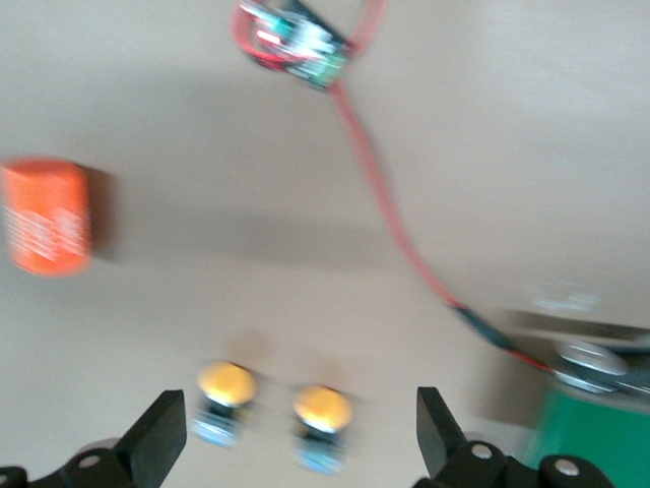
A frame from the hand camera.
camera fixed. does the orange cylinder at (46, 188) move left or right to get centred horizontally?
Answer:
Right.
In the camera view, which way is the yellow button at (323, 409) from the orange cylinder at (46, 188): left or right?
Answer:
Right.
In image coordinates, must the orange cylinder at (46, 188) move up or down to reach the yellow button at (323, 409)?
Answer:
Down.
